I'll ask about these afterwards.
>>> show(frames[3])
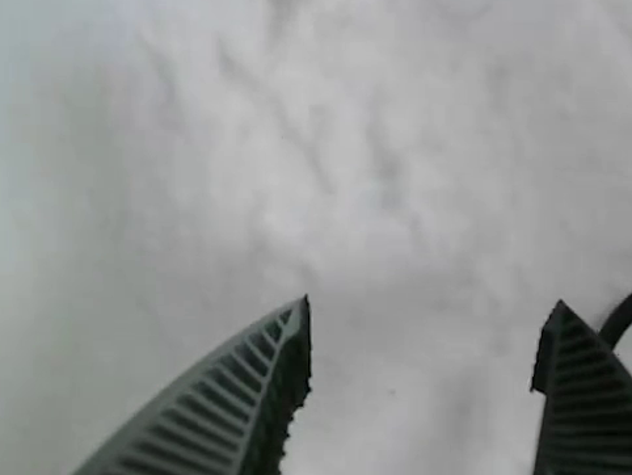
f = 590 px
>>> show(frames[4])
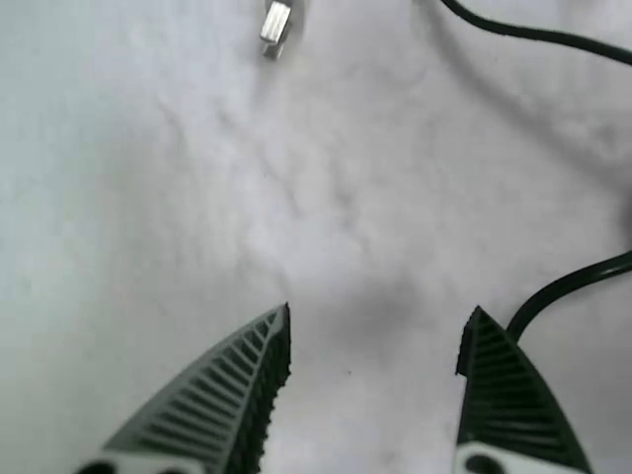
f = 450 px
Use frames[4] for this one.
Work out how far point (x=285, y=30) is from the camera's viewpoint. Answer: Maybe 13.3 cm.
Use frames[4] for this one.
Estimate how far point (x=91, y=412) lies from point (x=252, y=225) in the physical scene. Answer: ~9.1 cm
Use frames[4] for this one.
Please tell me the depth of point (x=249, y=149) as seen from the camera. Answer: Depth: 14.5 cm.
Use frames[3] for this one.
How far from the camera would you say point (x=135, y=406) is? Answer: Roughly 16.3 cm.
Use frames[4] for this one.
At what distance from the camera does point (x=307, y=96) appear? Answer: About 14.0 cm.
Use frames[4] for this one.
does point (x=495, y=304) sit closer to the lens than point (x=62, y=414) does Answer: Yes
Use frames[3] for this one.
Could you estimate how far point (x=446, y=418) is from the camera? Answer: Depth: 14.1 cm.
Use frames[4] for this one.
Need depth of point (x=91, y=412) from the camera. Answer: Somewhere near 16.2 cm.
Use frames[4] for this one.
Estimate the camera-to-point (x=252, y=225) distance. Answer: Estimated at 14.6 cm.
